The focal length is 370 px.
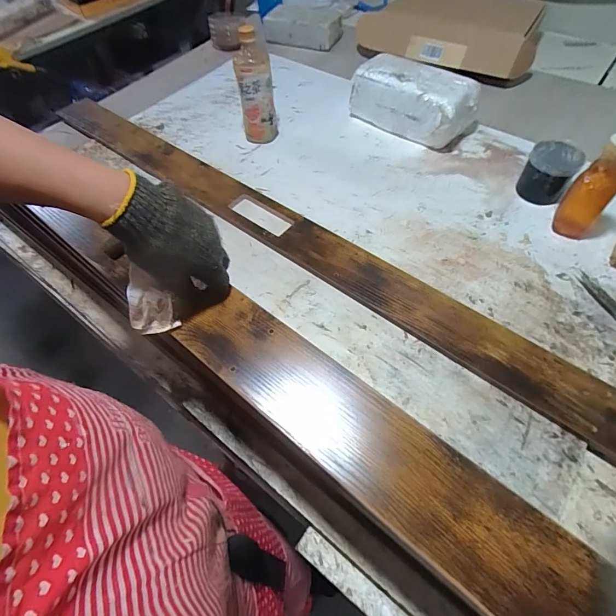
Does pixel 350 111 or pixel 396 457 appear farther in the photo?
pixel 350 111

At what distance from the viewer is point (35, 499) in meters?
0.17

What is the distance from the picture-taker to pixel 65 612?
166 millimetres

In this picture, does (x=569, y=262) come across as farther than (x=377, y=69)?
No

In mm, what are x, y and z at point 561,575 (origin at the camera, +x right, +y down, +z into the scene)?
(182, 193, 267)

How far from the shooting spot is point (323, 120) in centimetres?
86.2

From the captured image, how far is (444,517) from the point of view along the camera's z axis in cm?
29.0

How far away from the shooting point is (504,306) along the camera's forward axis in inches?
21.92

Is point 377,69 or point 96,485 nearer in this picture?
point 96,485

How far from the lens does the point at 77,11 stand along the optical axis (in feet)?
4.78

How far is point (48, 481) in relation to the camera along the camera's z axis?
0.581 feet

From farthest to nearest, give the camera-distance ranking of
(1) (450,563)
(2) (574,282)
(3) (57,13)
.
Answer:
1. (3) (57,13)
2. (2) (574,282)
3. (1) (450,563)

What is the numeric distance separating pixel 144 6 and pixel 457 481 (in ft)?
7.49

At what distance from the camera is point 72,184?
0.29 metres

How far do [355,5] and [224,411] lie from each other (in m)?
1.28

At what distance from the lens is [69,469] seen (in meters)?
0.19

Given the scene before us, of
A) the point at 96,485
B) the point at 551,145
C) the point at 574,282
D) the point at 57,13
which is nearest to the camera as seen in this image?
the point at 96,485

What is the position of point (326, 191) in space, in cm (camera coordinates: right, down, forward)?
(3.6, -22.6, 71.8)

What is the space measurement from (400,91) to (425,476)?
2.354 feet

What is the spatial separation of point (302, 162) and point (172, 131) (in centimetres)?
34.9

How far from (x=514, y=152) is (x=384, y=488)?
0.73 m

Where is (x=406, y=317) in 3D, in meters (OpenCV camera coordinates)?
(0.143, 0.014, 0.541)

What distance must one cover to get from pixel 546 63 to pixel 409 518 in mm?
1236
